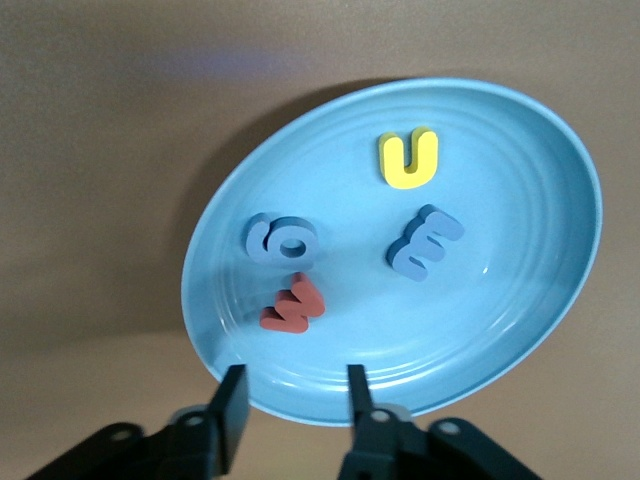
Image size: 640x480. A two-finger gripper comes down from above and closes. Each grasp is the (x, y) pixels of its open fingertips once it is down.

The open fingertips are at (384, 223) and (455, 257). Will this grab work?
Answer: Yes

